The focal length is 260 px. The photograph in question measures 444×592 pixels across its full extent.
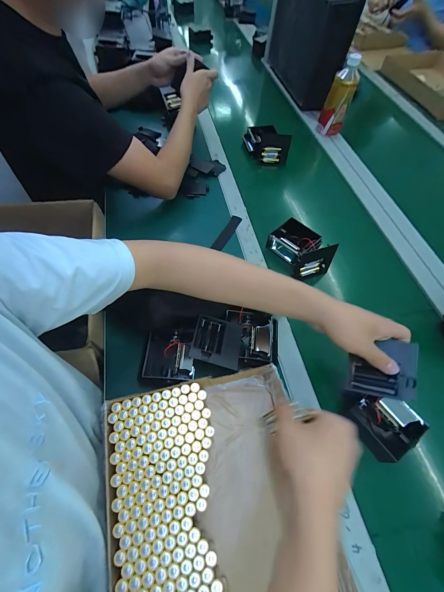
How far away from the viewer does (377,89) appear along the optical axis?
1.131 metres

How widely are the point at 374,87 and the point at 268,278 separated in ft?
4.046

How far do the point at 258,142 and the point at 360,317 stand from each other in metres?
0.645

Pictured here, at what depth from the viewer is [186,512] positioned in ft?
0.989

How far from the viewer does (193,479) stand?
0.320 m

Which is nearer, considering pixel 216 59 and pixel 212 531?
pixel 212 531

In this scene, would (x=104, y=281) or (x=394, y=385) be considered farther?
(x=394, y=385)

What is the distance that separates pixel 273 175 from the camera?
0.806m

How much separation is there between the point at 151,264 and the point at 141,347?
0.560ft

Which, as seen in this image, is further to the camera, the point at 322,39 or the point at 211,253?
the point at 322,39

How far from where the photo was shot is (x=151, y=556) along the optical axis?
0.912ft

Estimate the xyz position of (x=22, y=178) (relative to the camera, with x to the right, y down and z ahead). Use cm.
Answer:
(-53.0, -30.8, 68.0)

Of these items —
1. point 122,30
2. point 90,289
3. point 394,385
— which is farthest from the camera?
point 122,30

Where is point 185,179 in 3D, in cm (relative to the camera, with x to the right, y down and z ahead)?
(-9.9, -30.6, 70.5)

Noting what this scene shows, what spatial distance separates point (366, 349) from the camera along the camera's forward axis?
362mm

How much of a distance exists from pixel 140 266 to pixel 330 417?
0.999 ft

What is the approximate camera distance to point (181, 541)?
0.286 metres

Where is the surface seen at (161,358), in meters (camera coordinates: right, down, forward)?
(-0.104, 0.108, 0.437)

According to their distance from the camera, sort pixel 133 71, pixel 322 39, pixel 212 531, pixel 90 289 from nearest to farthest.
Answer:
pixel 90 289 → pixel 212 531 → pixel 133 71 → pixel 322 39

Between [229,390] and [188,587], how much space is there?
0.228 meters

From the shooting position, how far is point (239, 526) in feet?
1.096

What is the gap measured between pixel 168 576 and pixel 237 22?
2242 millimetres

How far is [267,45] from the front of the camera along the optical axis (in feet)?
4.066
